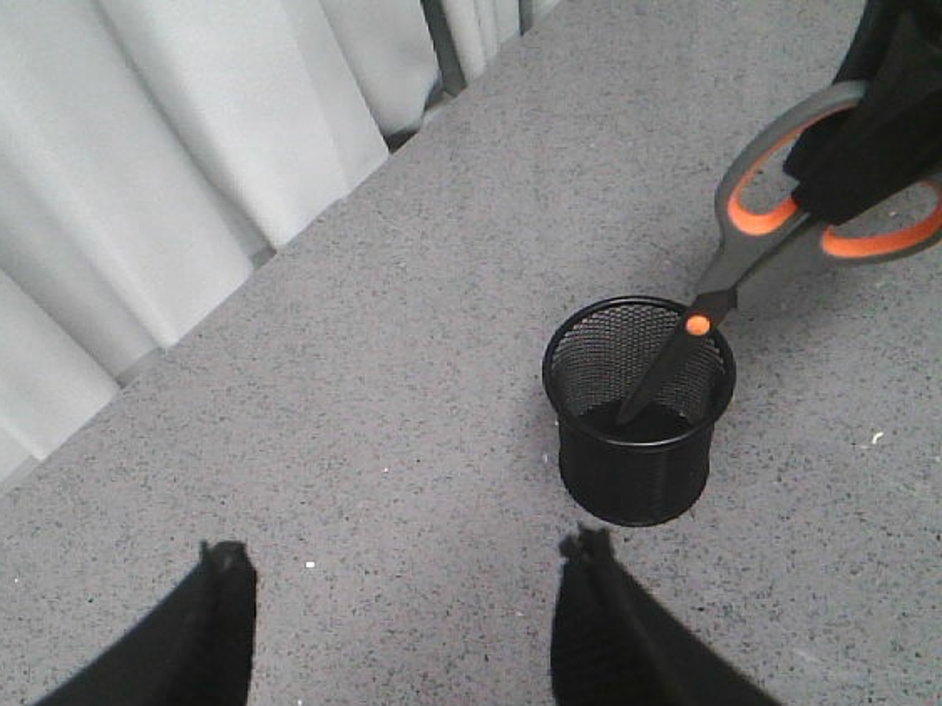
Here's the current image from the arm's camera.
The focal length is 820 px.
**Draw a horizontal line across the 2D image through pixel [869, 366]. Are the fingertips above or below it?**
Below

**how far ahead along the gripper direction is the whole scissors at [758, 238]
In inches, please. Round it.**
9 in

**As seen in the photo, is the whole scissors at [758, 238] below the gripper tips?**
No

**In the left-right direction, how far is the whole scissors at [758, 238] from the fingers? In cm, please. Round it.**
Right: 14 cm

